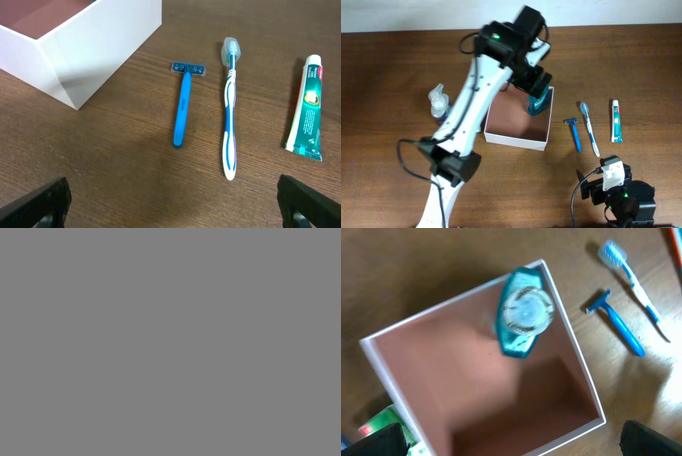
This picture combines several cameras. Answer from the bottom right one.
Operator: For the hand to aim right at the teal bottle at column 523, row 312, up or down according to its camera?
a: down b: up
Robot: b
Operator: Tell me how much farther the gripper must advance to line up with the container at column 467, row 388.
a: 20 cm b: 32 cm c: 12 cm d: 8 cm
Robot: a
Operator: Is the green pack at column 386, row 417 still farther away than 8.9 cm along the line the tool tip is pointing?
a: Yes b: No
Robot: a
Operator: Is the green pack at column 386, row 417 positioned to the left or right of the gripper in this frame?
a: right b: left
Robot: b
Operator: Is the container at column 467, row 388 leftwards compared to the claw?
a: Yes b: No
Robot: a
